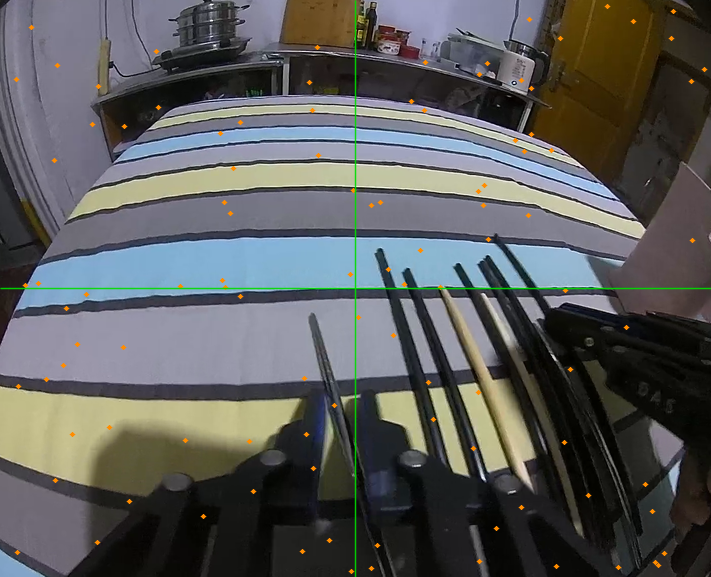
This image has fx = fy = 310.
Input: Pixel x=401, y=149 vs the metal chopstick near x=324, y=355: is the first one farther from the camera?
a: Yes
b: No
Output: a
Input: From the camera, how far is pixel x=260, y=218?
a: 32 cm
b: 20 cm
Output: b
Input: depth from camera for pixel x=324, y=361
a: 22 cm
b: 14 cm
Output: b
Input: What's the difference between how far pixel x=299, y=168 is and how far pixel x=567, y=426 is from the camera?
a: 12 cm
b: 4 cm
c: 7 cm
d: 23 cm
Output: a
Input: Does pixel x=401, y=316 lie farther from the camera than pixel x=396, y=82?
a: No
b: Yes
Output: a
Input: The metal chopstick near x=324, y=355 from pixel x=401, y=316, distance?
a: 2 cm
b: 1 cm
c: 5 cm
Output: c
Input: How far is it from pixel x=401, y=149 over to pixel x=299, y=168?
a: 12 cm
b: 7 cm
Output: a
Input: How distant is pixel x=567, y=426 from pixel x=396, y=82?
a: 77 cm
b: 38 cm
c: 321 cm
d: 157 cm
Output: d
